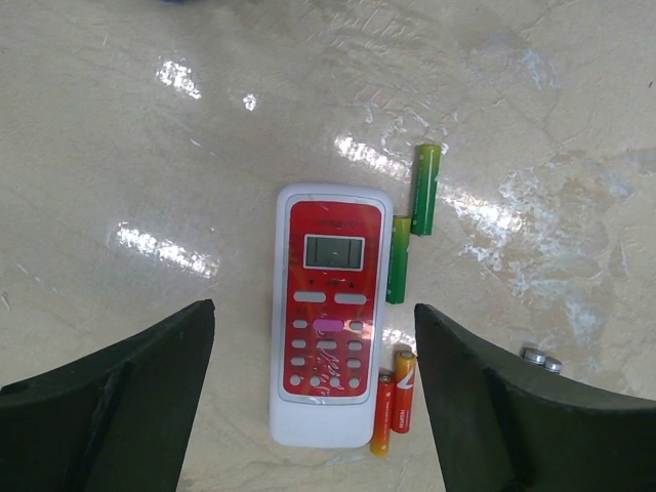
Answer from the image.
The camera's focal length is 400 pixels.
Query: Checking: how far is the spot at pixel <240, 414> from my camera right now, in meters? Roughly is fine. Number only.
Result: 0.21
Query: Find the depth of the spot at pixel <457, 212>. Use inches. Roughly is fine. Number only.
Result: 8
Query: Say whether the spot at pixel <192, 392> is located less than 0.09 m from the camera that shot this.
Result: No.
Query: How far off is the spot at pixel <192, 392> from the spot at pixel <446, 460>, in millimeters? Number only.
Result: 78
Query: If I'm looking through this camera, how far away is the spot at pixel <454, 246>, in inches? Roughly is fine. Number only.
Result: 8
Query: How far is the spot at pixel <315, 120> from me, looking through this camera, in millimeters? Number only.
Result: 190
